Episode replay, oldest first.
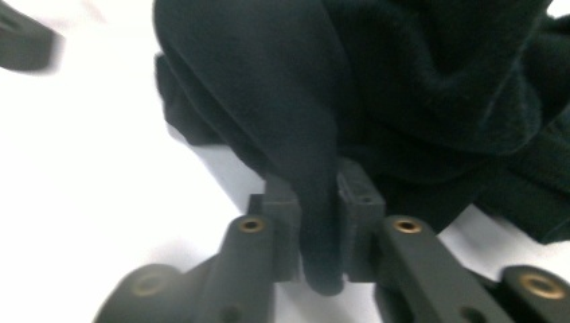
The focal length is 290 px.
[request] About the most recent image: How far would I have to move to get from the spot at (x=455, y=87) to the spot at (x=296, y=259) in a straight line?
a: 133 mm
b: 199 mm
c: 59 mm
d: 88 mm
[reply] c
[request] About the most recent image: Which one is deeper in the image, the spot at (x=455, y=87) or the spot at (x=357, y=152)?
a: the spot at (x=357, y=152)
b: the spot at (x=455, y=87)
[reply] a
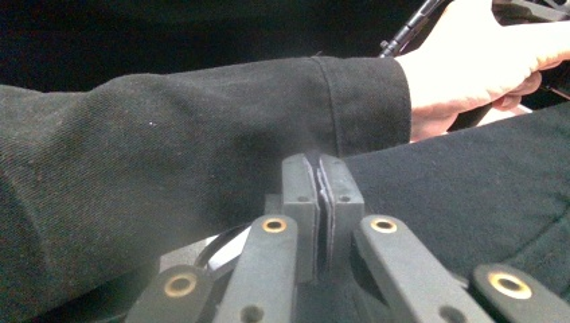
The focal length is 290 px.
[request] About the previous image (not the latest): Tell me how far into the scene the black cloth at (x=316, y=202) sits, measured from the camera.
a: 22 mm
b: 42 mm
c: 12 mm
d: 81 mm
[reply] d
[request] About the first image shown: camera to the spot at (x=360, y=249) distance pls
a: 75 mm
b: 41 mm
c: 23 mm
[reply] a
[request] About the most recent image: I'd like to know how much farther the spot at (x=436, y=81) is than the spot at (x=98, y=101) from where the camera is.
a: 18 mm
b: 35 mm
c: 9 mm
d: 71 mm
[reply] b
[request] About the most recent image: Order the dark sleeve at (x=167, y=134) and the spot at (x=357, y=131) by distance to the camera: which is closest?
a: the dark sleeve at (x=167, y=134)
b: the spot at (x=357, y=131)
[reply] a
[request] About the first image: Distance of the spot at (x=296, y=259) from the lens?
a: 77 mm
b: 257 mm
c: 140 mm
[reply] a
